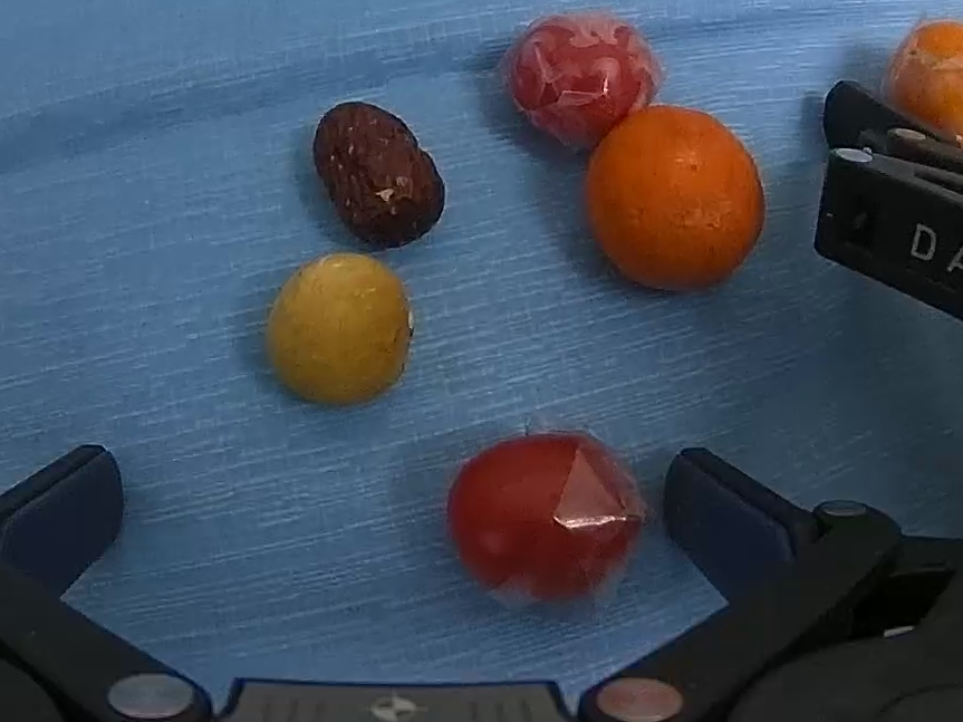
Prompt: Hey, how wide's the yellow fruit seen at (339, 329)?
Response: A grasp on the yellow fruit seen at (339, 329) requires a jaw opening of about 27 mm.

Prompt: Quick one: depth of the wrapped red fruit seen at (543, 532)?
Response: From the viewpoint of this photo, the wrapped red fruit seen at (543, 532) is 125 mm away.

Prompt: farther from camera: the wrapped orange or the yellow fruit seen at (339, 329)?
Response: Seen from the camera, of the wrapped orange and the yellow fruit seen at (339, 329) the further one is the wrapped orange.

Prompt: Ignore everything else; how wide is the dark red date?
Response: The estimated width of the dark red date is 22 mm.

Prompt: The dark red date: how long?
Response: End to end, the dark red date spans about 33 mm.

Prompt: From this vantage point, how far off is the dark red date?
Response: The distance from the camera to the dark red date is 162 mm.

